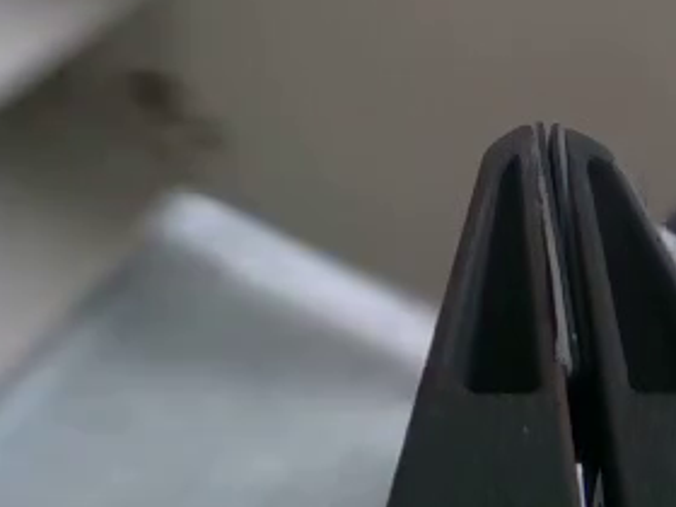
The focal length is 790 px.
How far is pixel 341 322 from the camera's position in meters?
0.871

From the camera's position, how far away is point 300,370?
843 mm

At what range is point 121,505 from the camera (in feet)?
2.509

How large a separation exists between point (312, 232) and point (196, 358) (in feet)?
0.592

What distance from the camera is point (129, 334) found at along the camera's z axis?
836 mm

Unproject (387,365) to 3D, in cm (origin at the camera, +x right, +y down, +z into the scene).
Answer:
(5.6, 11.9, 85.8)

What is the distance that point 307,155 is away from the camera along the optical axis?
67.7 cm

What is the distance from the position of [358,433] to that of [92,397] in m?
0.252

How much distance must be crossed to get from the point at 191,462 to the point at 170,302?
163mm

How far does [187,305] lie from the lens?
2.812ft

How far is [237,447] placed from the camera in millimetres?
800

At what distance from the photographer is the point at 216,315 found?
85.7 cm

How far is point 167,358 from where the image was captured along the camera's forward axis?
83.1 centimetres

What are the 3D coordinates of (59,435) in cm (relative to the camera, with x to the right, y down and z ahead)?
(-24.6, 16.3, 78.4)

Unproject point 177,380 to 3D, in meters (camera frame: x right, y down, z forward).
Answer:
(-0.151, 0.122, 0.822)
